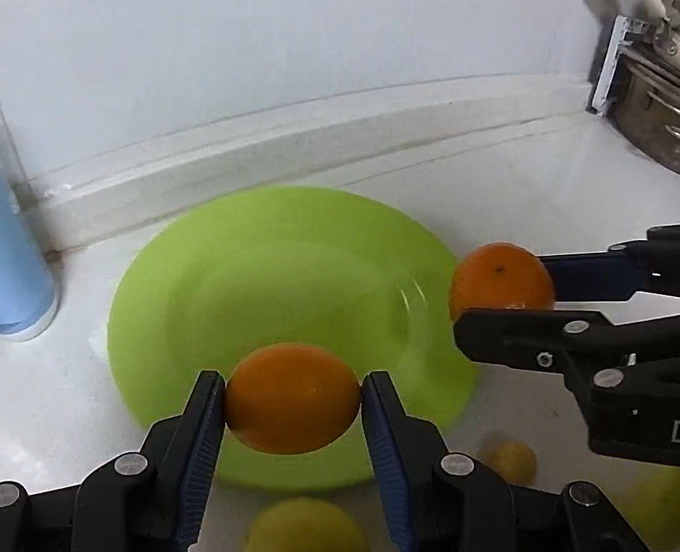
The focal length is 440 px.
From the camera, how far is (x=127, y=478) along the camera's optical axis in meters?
0.067

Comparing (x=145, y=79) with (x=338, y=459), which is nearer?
(x=338, y=459)

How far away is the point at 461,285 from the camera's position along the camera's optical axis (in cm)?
15.5

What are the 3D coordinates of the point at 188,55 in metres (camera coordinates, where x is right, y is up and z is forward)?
(-0.103, 0.156, 0.265)

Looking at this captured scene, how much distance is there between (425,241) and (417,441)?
0.221 m

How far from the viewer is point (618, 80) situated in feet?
1.677

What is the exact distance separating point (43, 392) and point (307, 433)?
199mm

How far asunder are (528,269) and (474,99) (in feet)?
1.144

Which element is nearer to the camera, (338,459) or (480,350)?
(480,350)

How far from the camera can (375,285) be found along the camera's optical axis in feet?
0.934

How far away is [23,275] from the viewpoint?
20.9cm

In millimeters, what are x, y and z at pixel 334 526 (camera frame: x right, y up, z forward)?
(0, -94, 146)

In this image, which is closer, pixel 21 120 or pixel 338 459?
pixel 338 459

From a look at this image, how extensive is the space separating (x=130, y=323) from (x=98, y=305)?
0.167 feet

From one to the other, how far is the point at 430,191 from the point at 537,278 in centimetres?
23.8

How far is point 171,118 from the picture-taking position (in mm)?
291

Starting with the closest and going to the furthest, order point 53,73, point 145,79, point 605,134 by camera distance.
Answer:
1. point 53,73
2. point 145,79
3. point 605,134

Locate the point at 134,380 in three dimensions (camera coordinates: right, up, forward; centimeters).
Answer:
(-10.6, -5.6, 20.6)

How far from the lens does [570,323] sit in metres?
0.110

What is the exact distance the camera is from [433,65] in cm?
39.1

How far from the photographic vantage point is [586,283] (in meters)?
0.151

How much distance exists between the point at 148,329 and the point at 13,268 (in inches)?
3.54

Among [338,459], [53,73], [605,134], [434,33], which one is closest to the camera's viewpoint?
[338,459]
